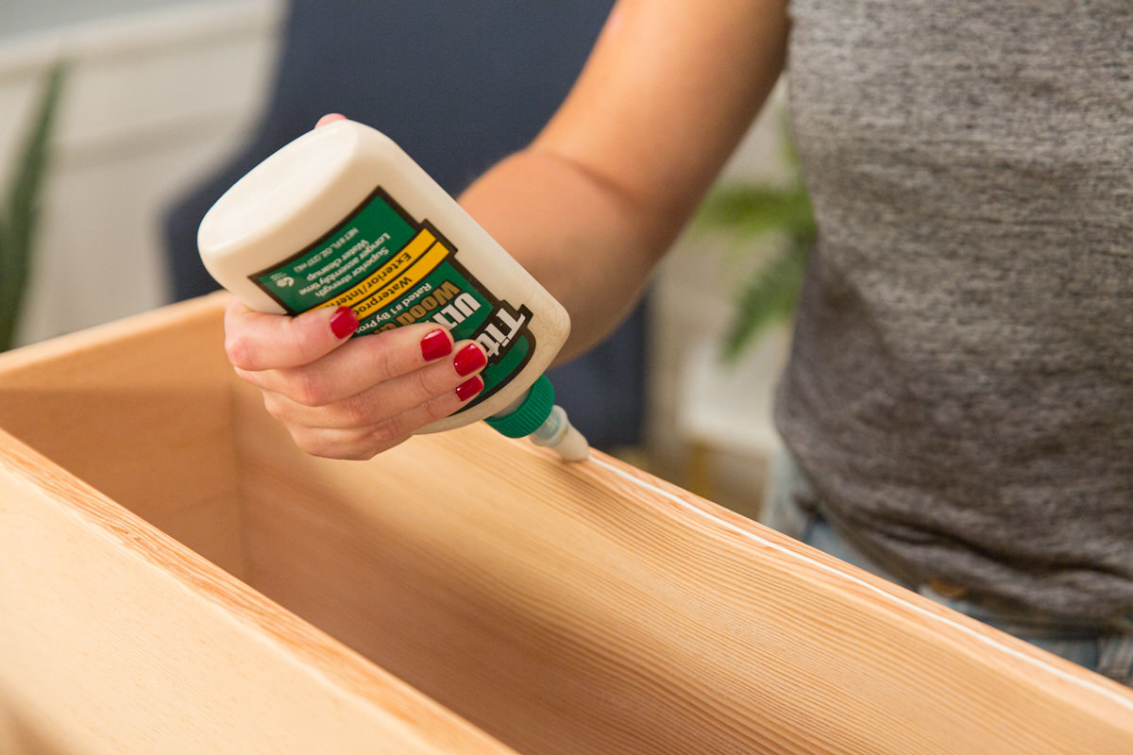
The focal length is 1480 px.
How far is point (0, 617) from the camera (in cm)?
60.6
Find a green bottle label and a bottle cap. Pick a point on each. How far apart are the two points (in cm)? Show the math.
Green bottle label: pixel (402, 284), depth ≈ 51.4 cm
Bottle cap: pixel (527, 411), depth ≈ 58.3 cm
Difference across the image ≈ 6.2 cm
Depth difference = 58.3 - 51.4 = 6.9 cm
Straight-line distance = √(difference across the image² + depth difference²) = √(6.2² + 6.9²) = 9.3 cm
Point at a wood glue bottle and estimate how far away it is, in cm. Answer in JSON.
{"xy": [391, 266], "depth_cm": 50.6}
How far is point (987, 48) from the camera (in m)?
0.662
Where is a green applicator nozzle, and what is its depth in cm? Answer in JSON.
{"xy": [542, 422], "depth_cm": 58.8}
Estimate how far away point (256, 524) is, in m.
0.786
